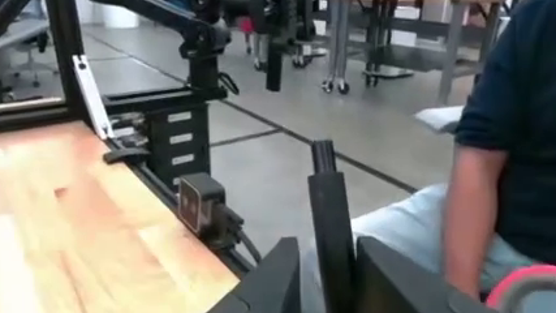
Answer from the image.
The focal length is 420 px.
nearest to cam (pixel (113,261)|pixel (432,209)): Pixel (113,261).
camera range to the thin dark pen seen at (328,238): 11 cm.
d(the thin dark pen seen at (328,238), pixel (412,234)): 76 cm.
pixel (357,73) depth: 493 cm.
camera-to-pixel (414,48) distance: 429 cm.
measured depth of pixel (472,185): 74 cm.
